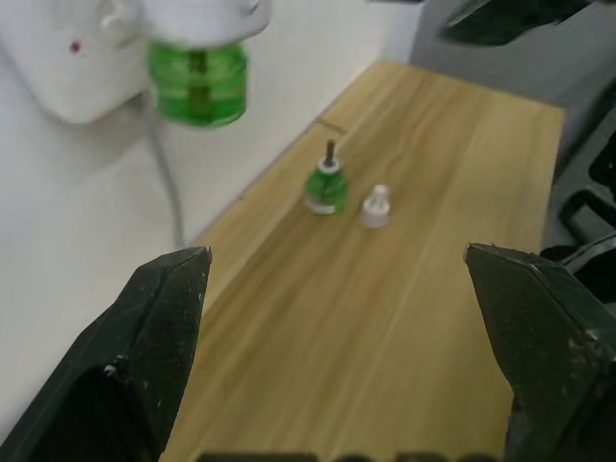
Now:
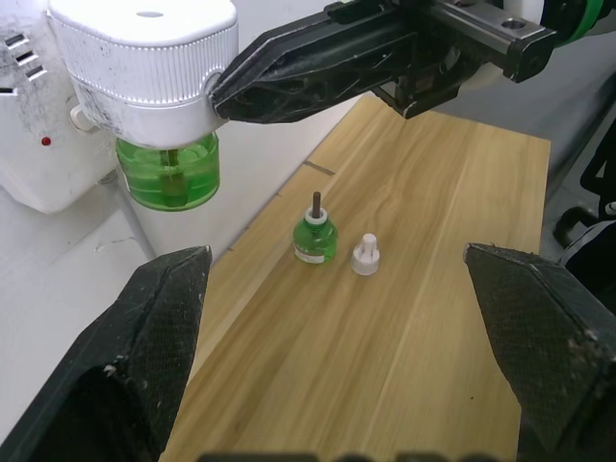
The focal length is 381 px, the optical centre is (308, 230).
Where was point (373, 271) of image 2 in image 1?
[382, 224]
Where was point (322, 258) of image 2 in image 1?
[333, 209]
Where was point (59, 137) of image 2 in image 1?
[88, 44]
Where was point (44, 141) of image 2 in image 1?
[73, 46]
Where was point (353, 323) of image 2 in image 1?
[361, 271]
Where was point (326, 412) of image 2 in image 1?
[333, 350]
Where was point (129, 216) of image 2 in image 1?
[152, 147]
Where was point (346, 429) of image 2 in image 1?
[351, 366]
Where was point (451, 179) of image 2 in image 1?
[464, 142]
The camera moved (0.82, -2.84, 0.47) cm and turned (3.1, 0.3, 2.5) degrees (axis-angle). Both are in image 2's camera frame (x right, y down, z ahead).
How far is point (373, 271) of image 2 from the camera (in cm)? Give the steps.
Match in image 1: (382, 224)
Lens distortion: small
Without the rotation = (382, 224) rotated by (-3.1, -0.3, -2.5) degrees = (380, 241)
Shift in y = 241 − 271 = -30 px
Pixels from centre = 241 − 230 = 11 px
Depth = (focal length × move down − pixels from centre × move ahead) / shift = (381 × (-2.84) − 11 × 0.47) / (-30) = (-1082.04 − 5.17) / (-30) = -1087.21 / (-30) = 36.2 cm
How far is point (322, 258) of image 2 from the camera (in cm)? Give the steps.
Match in image 1: (333, 209)
Lens distortion: small
Without the rotation = (333, 209) rotated by (-3.1, -0.3, -2.5) degrees = (330, 229)
Shift in y = 229 − 258 = -29 px
Pixels from centre = 229 − 230 = -1 px
Depth = (focal length × move down − pixels from centre × move ahead) / shift = (381 × (-2.84) − (-1) × 0.47) / (-29) = (-1082.04 − (-0.47)) / (-29) = -1081.57 / (-29) = 37.3 cm
